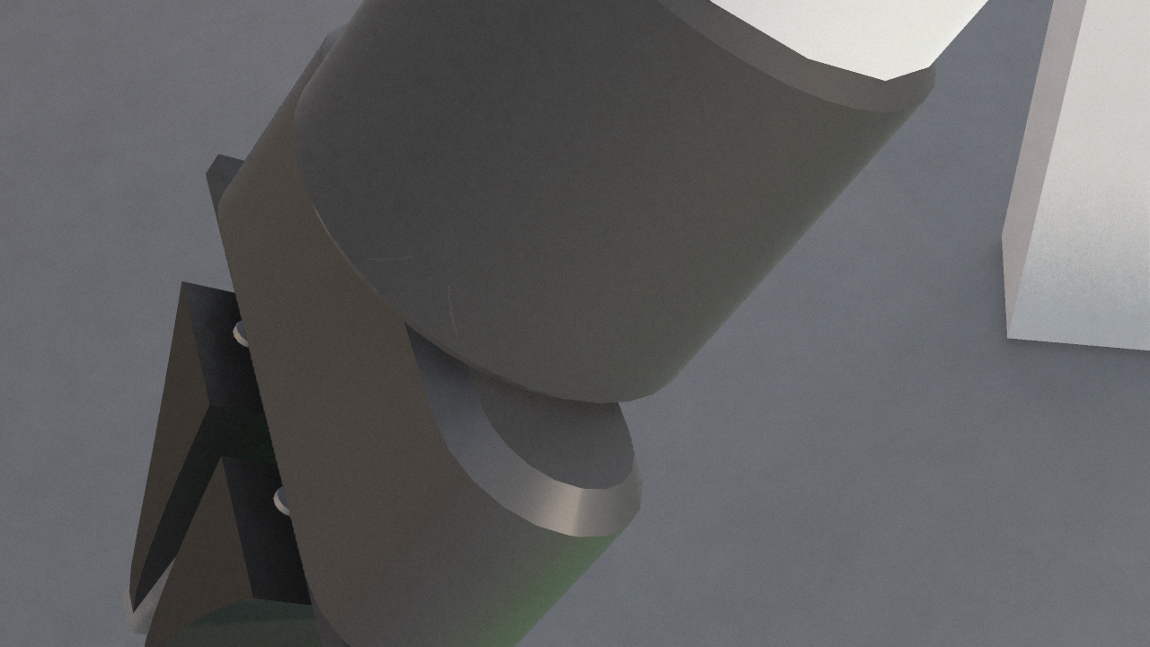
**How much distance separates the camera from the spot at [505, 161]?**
0.25 m

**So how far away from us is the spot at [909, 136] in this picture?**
2.30 m

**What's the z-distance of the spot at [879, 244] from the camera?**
2.17 m

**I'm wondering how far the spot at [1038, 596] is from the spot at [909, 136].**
0.66 m

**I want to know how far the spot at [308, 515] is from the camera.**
0.29 m

